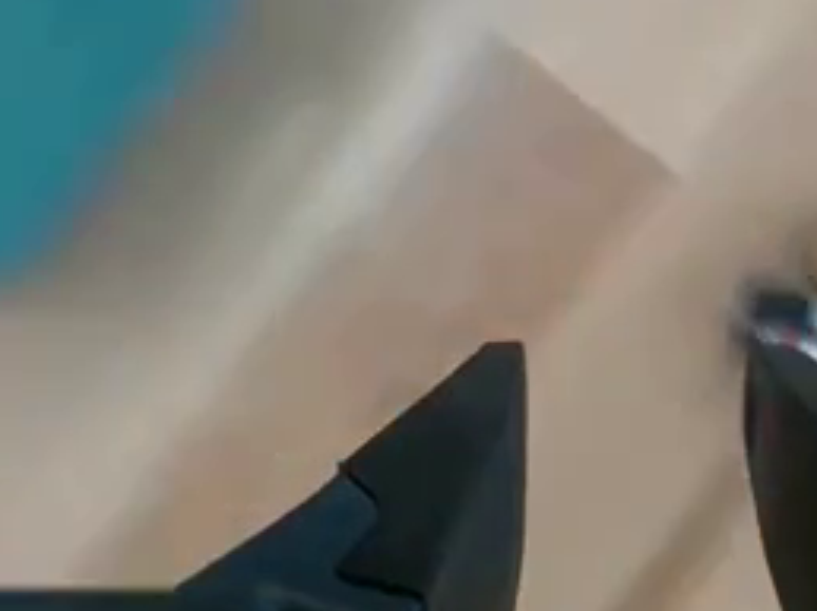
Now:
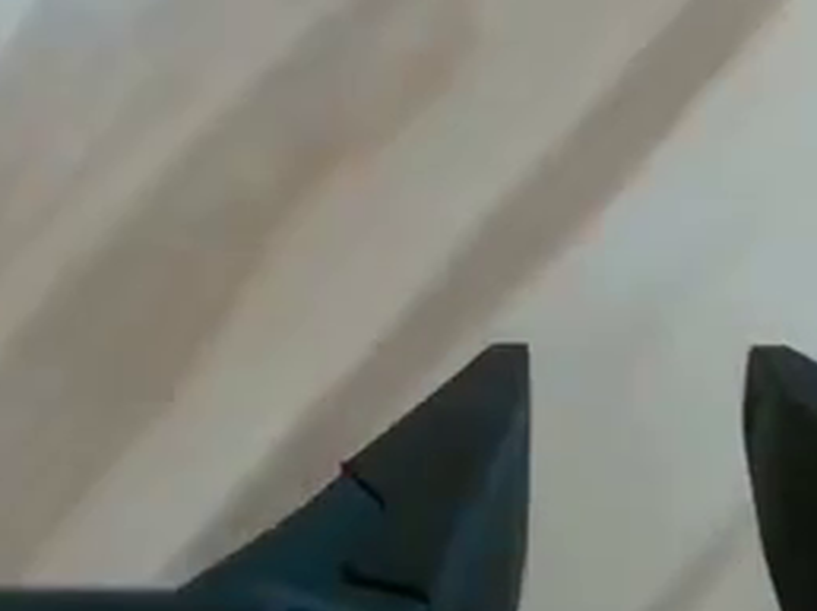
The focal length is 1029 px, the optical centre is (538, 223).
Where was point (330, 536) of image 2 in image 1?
on the gripper
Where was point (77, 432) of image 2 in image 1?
out of view
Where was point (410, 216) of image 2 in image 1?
out of view
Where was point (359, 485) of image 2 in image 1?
on the gripper
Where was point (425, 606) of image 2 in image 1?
on the gripper
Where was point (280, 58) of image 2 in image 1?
out of view
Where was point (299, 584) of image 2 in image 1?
on the gripper
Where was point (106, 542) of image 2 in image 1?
out of view
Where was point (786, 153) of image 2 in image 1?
out of view
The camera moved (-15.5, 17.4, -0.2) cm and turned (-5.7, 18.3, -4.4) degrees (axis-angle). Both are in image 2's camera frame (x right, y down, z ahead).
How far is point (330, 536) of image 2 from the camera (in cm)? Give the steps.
Match in image 1: it moves with the camera, so can't triangulate
Estimated depth ≈ 6.5 cm
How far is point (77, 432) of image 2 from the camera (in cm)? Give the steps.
Match in image 1: out of view, so can't triangulate
Estimated depth ≈ 18.2 cm
